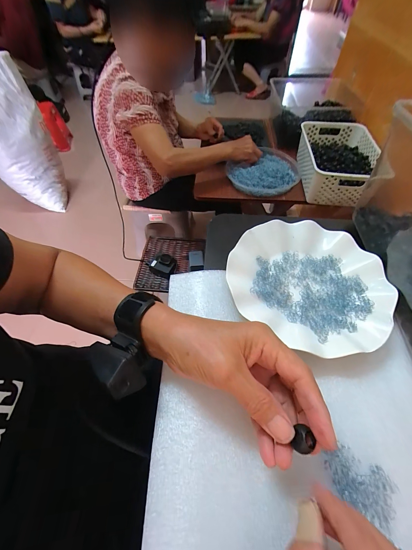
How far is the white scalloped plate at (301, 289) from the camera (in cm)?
28.7
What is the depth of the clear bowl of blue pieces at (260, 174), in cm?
78.8
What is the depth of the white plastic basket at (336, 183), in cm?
76.6
